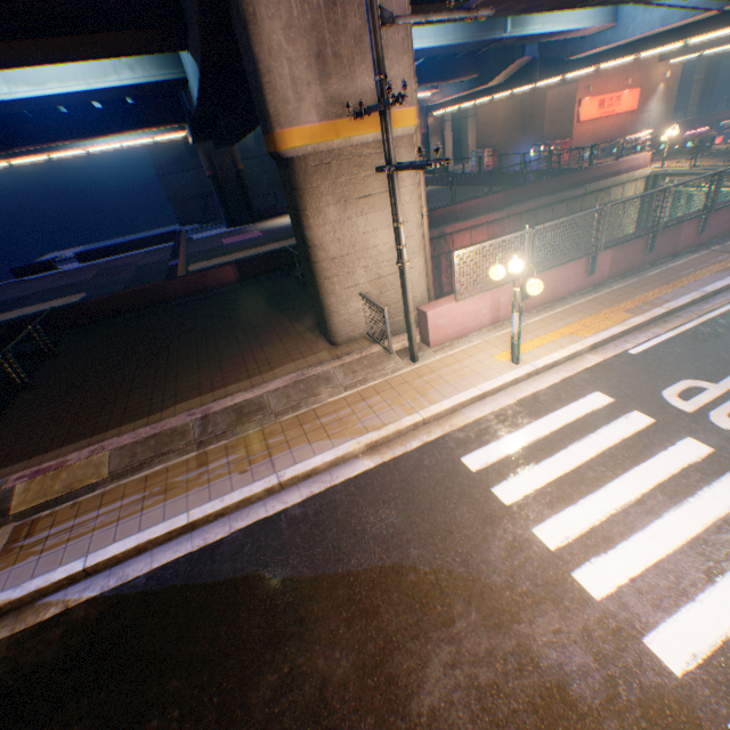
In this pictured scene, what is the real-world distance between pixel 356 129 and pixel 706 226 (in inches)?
458

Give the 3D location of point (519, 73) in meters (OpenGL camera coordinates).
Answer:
(11.39, 21.48, -26.91)

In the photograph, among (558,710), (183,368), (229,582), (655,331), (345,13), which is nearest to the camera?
(558,710)

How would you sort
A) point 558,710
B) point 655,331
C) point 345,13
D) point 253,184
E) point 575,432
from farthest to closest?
point 253,184 > point 655,331 > point 345,13 > point 575,432 > point 558,710

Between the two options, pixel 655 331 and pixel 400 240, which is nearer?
pixel 400 240

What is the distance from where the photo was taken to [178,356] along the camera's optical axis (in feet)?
36.0

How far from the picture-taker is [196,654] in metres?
4.32

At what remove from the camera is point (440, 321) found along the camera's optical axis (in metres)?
8.82

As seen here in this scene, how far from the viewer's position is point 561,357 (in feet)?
25.8

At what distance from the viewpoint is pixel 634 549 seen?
4.48 metres

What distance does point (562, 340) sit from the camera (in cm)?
841

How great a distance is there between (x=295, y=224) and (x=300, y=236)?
31cm

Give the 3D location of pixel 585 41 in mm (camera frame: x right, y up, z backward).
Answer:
(12661, 18549, -20938)

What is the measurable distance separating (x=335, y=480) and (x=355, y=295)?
4.84m

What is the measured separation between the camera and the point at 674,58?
29438 millimetres

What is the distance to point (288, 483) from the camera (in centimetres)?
625

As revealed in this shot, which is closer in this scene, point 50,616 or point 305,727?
point 305,727

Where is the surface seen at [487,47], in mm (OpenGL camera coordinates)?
(6246, 16182, -18594)

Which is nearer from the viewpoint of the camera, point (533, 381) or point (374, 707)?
point (374, 707)

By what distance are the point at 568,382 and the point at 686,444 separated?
2.13m

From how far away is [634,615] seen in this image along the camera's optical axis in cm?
391

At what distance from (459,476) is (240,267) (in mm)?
14329

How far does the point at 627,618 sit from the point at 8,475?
10554mm
